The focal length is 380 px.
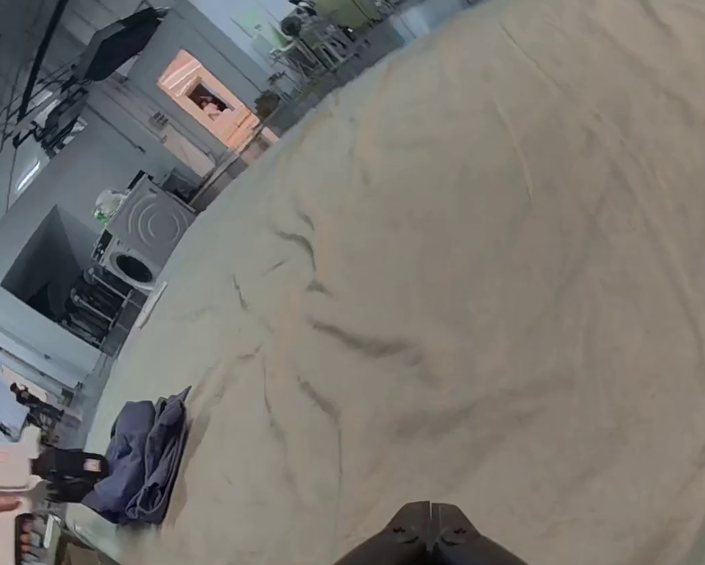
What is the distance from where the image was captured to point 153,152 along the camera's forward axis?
6.98 metres

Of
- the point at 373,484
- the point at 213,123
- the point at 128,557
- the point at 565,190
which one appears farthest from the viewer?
the point at 213,123

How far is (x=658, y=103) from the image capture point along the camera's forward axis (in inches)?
8.53

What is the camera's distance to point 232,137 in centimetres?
728.4

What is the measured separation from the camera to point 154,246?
104.75 inches

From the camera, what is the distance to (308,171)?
661 mm

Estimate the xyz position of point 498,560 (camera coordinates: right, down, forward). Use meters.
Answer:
(0.029, 0.059, 0.063)

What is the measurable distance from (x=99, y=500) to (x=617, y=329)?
54.7 centimetres

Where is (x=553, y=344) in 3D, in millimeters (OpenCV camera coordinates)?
(102, 30, 177)

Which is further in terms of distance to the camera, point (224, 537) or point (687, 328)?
point (224, 537)

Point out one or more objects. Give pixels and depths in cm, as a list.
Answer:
- shirt (148,472): 35.4 cm

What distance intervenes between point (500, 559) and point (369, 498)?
0.491 ft

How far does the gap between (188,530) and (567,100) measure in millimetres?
535

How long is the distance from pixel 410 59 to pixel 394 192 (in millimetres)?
531

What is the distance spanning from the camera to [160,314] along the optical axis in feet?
3.02

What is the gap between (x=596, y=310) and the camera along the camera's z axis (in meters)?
0.17

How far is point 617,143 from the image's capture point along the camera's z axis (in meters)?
0.22

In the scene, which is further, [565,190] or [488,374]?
[565,190]
